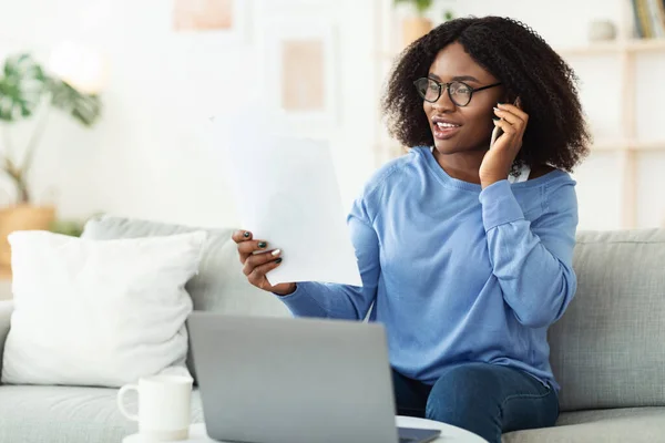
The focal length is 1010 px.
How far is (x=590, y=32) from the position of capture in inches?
169

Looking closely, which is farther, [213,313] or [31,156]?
[31,156]

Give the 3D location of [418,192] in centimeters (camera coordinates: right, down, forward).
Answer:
(17, -6, 199)

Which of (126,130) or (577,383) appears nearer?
(577,383)

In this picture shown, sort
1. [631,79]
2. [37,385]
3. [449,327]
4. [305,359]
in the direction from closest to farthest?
[305,359], [449,327], [37,385], [631,79]

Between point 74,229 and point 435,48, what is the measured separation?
2983mm

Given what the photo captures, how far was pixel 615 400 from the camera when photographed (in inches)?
81.0

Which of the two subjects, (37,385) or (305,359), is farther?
(37,385)

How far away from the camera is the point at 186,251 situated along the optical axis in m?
2.37

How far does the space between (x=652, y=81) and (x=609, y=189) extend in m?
0.50

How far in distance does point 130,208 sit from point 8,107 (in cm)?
76

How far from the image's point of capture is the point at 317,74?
4785 millimetres

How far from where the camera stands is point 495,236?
1.80 meters

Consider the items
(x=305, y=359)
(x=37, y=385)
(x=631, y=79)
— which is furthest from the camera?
(x=631, y=79)

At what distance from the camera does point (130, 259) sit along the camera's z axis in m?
2.36

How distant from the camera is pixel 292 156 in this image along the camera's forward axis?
4.99 ft

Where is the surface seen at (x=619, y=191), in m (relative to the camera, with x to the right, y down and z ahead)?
(1.24, -0.13, 4.38)

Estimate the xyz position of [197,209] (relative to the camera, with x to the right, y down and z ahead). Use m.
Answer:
(-0.66, -0.06, 4.95)

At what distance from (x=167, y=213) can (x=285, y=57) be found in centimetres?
97

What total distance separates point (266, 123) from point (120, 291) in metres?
0.95

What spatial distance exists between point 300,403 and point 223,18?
149 inches

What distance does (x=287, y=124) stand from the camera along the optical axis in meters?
1.52

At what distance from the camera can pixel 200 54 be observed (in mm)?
4914
